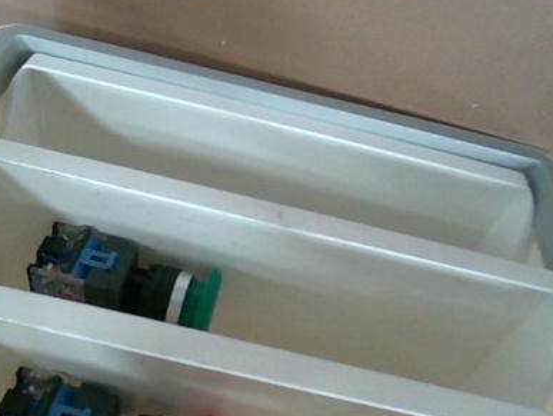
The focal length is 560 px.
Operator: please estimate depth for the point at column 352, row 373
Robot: Approximately 17.7 centimeters.
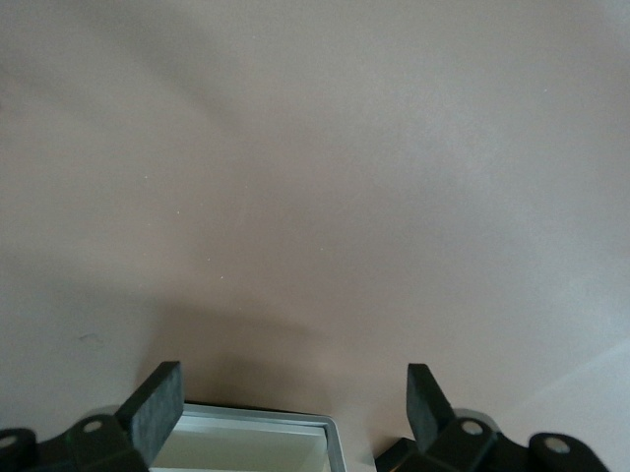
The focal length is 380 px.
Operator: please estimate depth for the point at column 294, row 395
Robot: Approximately 52.2 centimeters.
